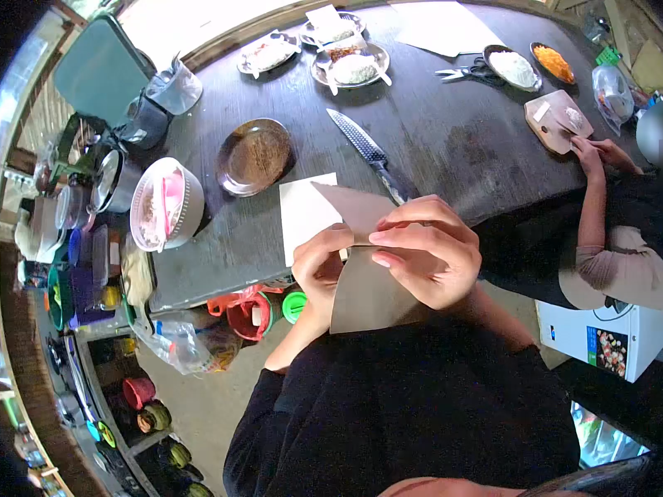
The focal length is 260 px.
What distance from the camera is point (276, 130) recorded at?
523 millimetres

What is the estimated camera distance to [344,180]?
0.495 meters

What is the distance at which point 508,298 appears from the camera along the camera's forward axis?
1.232 meters

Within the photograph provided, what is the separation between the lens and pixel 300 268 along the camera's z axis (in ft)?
0.701

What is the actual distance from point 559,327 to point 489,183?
1.184 meters

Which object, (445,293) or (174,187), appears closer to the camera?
(445,293)

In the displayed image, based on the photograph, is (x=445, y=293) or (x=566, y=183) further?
(x=566, y=183)

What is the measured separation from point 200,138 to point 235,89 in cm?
17.2

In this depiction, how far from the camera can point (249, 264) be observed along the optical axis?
523mm

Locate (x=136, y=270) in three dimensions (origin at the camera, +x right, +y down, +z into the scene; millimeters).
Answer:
(-565, 55, 569)

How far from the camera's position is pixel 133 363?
5.344 feet

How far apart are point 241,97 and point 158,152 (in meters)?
0.307

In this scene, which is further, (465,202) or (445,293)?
(465,202)

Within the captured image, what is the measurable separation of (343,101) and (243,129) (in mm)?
242

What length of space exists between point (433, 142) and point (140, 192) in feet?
2.254

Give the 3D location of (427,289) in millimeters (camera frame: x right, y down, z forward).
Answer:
(81, 35, 203)

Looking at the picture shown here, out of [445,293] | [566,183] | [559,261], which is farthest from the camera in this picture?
[559,261]

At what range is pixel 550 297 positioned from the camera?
1.939 ft

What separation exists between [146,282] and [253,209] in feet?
1.230

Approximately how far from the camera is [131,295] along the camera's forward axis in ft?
1.846

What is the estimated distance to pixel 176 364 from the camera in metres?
0.946

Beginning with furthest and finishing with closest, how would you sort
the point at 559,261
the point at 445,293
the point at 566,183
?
the point at 559,261
the point at 566,183
the point at 445,293

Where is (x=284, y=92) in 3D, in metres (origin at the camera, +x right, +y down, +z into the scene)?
(-0.126, -0.398, 0.554)
